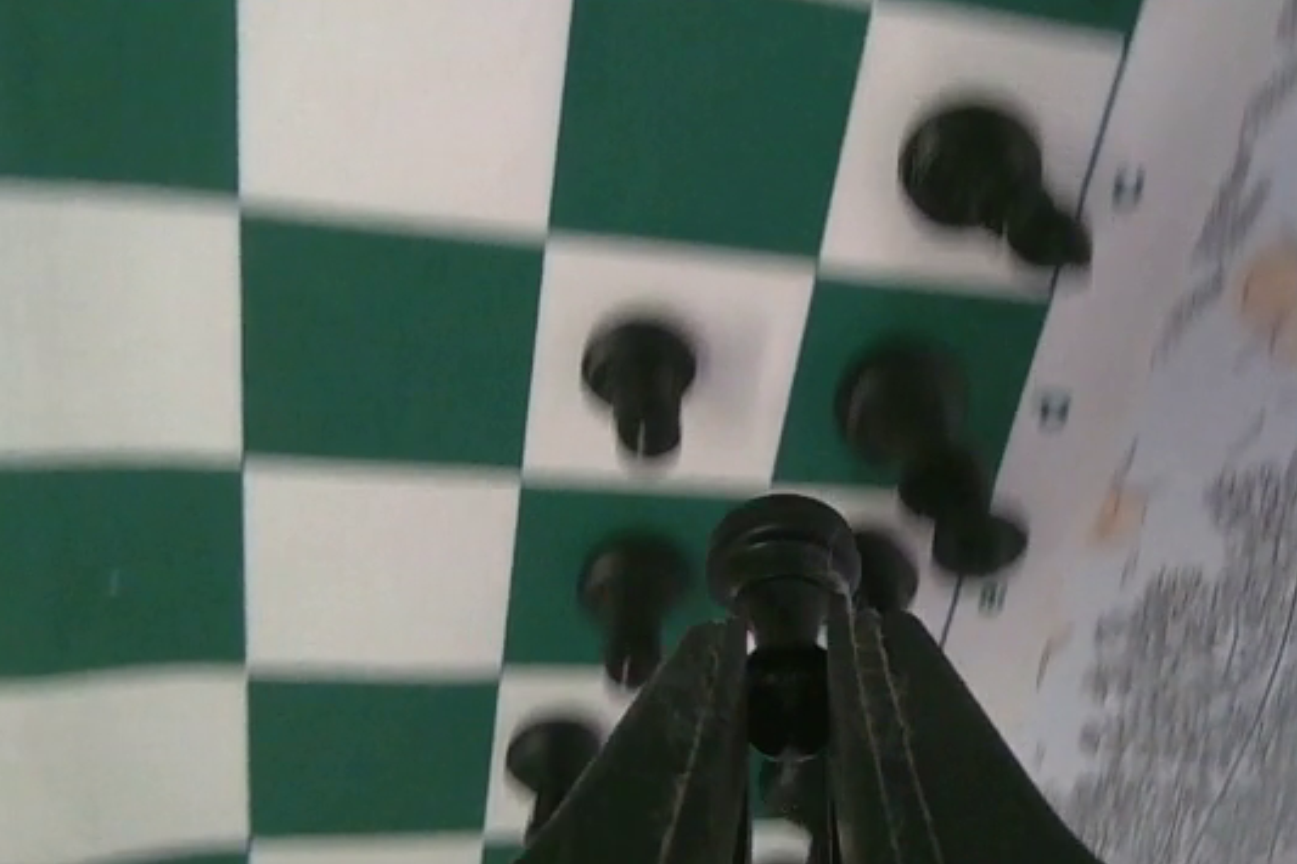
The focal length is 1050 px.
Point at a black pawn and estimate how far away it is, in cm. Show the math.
Position in the image: (636, 354)
Edges: (620, 444), (651, 319)
Size in pixels = sqrt((651 - 620)**2 + (444 - 319)**2) = 129 px
Physical size ~ 1.8 cm
Distance = focal length * physical size / size in pixels = 1050 * 1.8 / 129 = 14.7 cm
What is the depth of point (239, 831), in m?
0.168
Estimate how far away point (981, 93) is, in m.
0.141
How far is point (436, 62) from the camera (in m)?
0.125
